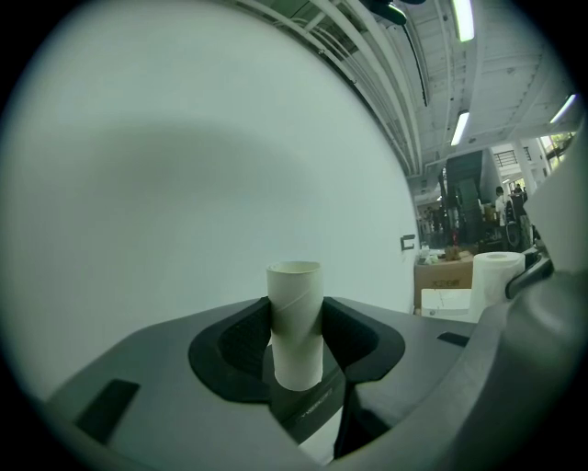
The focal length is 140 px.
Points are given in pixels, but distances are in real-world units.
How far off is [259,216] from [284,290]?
0.111 meters

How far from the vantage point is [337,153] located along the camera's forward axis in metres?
0.358

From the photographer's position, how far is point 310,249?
0.740ft

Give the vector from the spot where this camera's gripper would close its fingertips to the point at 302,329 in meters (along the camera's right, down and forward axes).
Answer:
(-0.002, 0.014, -0.023)

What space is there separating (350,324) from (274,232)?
14.2cm

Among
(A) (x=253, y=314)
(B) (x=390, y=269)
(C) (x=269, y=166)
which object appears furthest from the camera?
(B) (x=390, y=269)

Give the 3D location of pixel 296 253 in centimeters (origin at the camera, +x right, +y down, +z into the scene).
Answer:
(0.2, 2.9, 20.4)

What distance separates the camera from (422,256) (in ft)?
5.531

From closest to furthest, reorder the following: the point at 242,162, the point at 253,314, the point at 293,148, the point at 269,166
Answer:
the point at 253,314 < the point at 242,162 < the point at 269,166 < the point at 293,148

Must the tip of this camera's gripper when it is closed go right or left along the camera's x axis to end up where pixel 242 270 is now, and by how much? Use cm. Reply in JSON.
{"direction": "left", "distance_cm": 6.7}

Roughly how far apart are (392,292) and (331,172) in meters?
0.654

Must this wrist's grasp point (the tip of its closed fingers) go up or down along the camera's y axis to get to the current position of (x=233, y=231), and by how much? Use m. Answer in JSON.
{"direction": "up", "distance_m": 0.056}

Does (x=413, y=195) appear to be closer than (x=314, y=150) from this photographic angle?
No

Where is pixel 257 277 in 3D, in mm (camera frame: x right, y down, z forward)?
(-44, 52, 159)

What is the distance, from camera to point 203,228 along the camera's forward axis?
0.416 feet

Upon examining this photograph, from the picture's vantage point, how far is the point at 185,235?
4.50 inches

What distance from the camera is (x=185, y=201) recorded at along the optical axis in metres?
0.117

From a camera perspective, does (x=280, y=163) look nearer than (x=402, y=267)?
Yes

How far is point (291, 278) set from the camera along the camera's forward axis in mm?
85

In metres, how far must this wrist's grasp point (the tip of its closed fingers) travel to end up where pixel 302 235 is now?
0.119

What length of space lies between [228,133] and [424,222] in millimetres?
4369

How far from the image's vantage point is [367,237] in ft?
1.311

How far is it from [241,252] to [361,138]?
2.654ft

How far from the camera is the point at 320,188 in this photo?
0.879 feet

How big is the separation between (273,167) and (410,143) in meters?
2.998

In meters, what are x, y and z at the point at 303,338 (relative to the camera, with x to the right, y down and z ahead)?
(0.007, 0.077, 0.088)
